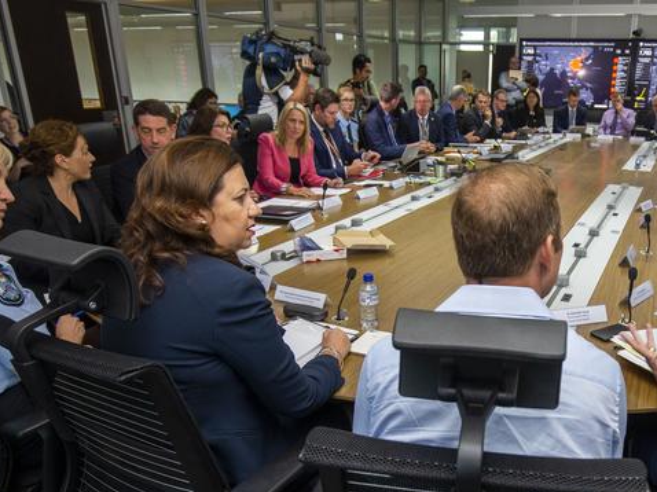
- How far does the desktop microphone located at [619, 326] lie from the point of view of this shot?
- I'd say 2.12m.
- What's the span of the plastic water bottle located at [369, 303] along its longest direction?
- I'd say 0.19m.
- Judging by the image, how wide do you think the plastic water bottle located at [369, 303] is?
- I'd estimate 0.07m.
